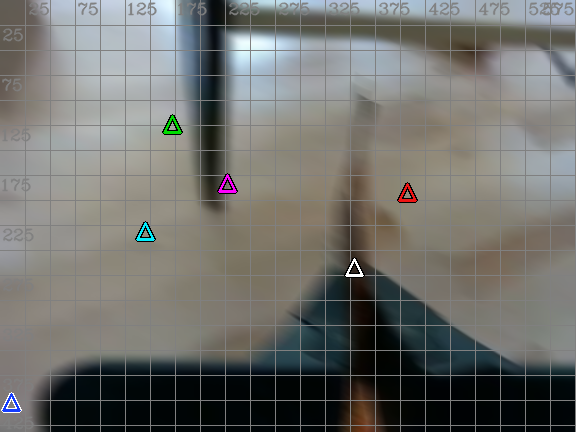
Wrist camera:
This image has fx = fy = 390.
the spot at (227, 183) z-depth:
27.8 cm
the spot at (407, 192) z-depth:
30.0 cm
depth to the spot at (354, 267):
9.6 cm
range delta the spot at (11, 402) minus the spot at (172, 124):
-9.4 cm
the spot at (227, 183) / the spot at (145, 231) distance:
6.3 cm
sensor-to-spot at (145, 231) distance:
25.2 cm
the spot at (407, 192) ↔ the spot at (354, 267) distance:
22.1 cm
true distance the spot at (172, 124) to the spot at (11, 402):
19.4 cm
